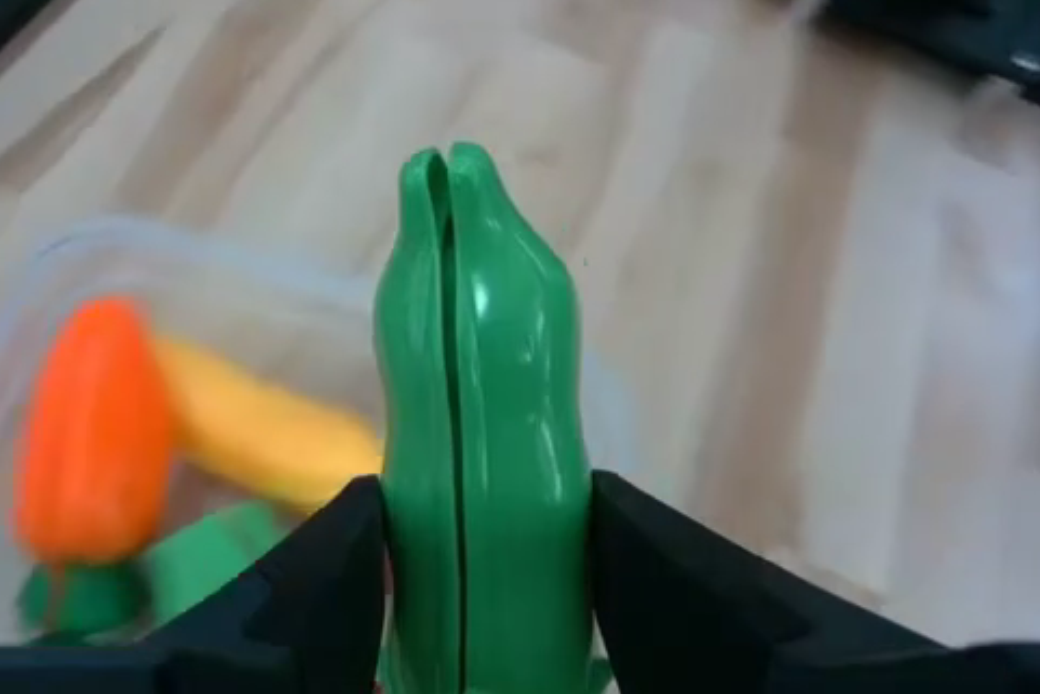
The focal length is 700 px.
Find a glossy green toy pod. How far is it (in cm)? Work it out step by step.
Position in the image: (494, 673)
Edges: (384, 458), (585, 453)
Size in the image = √((585 - 384)² + (458 - 453)²) = 201 px
Actual size ≈ 2.7 cm
Distance = focal length × actual size / size in the image = 700 × 2.7 / 201 = 9.4 cm
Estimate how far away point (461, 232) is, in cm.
9.0
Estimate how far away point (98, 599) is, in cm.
18.2
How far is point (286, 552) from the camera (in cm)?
7.8
